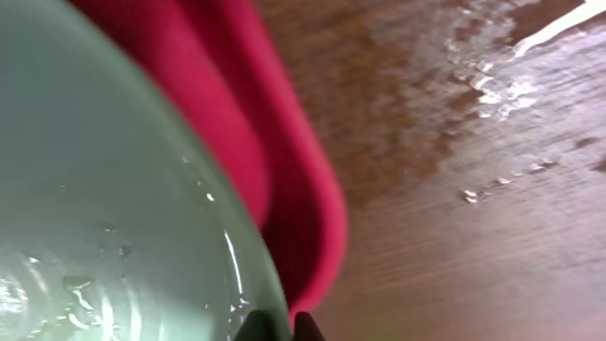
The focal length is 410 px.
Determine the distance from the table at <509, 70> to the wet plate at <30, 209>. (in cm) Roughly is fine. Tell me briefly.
11 cm
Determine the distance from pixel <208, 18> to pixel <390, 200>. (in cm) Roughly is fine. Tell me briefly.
6 cm
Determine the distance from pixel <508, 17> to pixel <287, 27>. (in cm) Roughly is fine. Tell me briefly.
4 cm
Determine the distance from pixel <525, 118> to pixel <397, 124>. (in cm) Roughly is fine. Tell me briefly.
3 cm
